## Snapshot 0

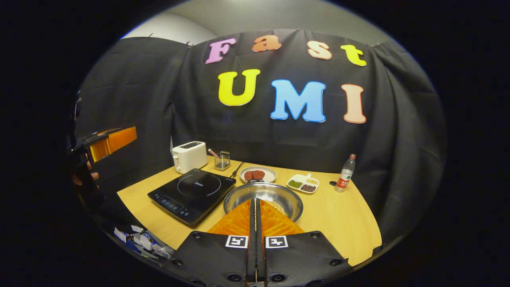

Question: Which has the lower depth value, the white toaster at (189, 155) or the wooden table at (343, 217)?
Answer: wooden table

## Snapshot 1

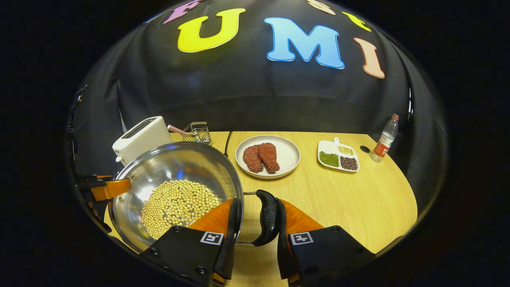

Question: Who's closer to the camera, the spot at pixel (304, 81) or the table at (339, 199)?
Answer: table at (339, 199)

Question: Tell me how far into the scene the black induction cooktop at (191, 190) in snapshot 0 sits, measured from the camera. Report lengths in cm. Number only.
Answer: 42.2

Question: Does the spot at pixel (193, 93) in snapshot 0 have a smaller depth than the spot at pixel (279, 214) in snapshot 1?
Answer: nope

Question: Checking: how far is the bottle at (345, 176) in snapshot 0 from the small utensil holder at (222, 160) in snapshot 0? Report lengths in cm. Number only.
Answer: 69.0

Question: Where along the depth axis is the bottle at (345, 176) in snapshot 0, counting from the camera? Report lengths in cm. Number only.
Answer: 50.0

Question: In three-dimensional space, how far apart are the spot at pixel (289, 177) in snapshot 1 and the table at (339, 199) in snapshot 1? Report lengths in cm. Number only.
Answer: 16.3

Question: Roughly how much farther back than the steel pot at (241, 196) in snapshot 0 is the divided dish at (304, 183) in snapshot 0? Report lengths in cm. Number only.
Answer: 16.6

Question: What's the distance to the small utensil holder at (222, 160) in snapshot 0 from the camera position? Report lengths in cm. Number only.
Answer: 75.2

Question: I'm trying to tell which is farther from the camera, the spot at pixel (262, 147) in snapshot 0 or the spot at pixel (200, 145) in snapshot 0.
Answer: spot at pixel (262, 147) in snapshot 0

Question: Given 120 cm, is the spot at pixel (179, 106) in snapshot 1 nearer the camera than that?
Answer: yep

